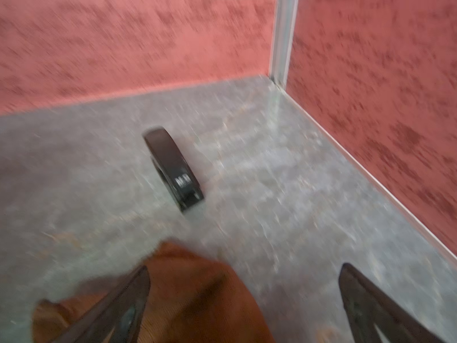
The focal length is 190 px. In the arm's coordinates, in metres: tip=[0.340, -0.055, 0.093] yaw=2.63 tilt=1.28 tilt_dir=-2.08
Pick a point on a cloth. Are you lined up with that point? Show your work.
Cloth: pixel (201, 306)
Where the gripper would land if lowered straight down: (244, 317)
Gap right in the image ≈ -0.034 m
Gap up in the image ≈ 0.007 m
Image right, in the arm's axes = (cos(yaw), sin(yaw)) = (cos(2.63), sin(2.63)) = (-0.872, 0.490)
Image up, in the arm's axes = (-sin(yaw), cos(yaw)) = (-0.490, -0.872)
Move = gap right × image right + gap up × image up = -0.034 × (-0.872, 0.490) + 0.007 × (-0.490, -0.872) = (0.026, -0.023) m
Target = tip + move = (0.340, -0.055) + (0.026, -0.023) = (0.366, -0.078) m
Distance to move = √(0.026² + (-0.023)²) = 0.035 m
Lined up (within 0.02 m)? 0.035 ≥ 0.02, so no
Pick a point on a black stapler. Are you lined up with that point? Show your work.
Black stapler: pixel (174, 172)
Where the gripper would land if lowered straight down: (244, 317)
Gap right in the image ≈ -0.075 m
Gap up in the image ≈ 0.116 m
Image right, in the arm's axes = (cos(yaw), sin(yaw)) = (cos(2.63), sin(2.63)) = (-0.872, 0.490)
Image up, in the arm's axes = (-sin(yaw), cos(yaw)) = (-0.490, -0.872)
Move = gap right × image right + gap up × image up = -0.075 × (-0.872, 0.490) + 0.116 × (-0.490, -0.872) = (0.009, -0.138) m
Target = tip + move = (0.340, -0.055) + (0.009, -0.138) = (0.349, -0.193) m
Distance to move = √(0.009² + (-0.138)²) = 0.138 m
Lined up (within 0.02 m)? 0.138 ≥ 0.02, so no
